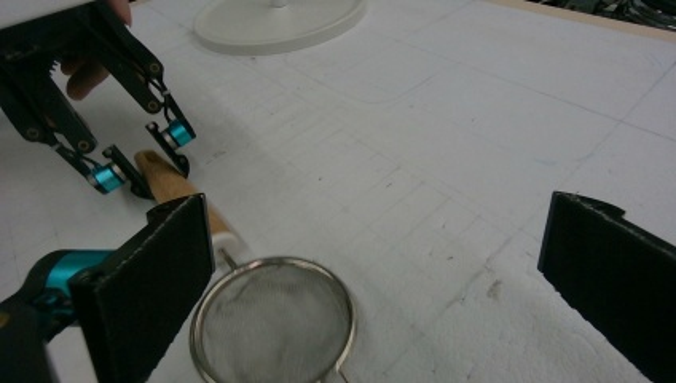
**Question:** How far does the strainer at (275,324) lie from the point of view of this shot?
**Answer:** Roughly 16.0 cm

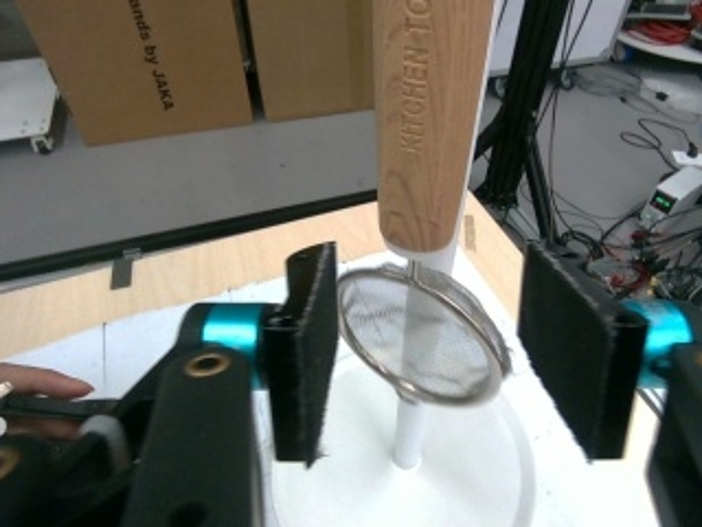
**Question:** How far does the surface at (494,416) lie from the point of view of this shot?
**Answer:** Roughly 39.4 cm

